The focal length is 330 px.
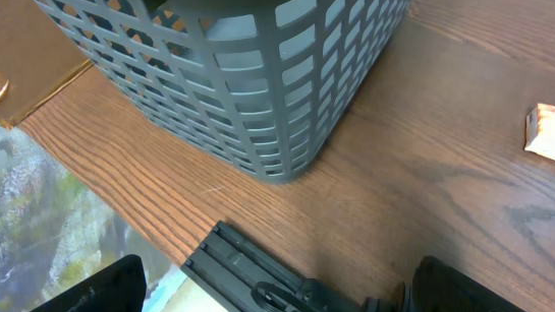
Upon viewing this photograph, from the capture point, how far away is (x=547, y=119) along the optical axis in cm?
33.7

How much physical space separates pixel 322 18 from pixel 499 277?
28.3 cm

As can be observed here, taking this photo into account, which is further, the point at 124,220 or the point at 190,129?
the point at 124,220

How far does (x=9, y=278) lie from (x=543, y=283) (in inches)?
21.55

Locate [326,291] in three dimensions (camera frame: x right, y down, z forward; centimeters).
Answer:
(4.4, 12.3, 30.0)

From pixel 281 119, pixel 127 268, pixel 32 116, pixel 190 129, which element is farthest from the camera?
pixel 32 116

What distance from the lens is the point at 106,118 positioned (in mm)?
459

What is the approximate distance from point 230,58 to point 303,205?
21.0 cm

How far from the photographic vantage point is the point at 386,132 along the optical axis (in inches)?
15.36

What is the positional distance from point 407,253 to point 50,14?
364 mm

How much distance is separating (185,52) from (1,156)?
0.460 meters

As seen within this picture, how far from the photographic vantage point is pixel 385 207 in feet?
1.128

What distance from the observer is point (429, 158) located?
0.367 meters

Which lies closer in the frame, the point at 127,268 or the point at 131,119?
the point at 127,268

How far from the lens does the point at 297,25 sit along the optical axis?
0.546 ft

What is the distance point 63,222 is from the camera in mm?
410

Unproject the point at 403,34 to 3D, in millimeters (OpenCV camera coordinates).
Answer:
(180, -174, 471)

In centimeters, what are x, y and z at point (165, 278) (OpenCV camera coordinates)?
(-11.3, 12.4, 33.1)

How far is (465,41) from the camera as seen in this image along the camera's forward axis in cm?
45.0

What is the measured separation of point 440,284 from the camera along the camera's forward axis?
8.0cm

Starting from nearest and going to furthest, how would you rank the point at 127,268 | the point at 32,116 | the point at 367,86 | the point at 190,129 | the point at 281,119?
the point at 127,268, the point at 281,119, the point at 190,129, the point at 367,86, the point at 32,116

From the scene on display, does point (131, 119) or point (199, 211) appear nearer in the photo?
point (199, 211)

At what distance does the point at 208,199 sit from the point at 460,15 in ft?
1.442
